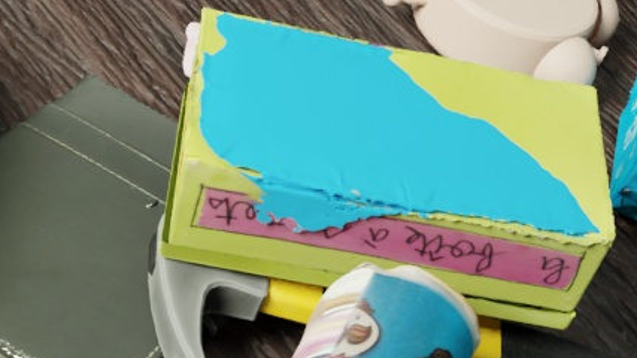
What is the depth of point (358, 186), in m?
0.672
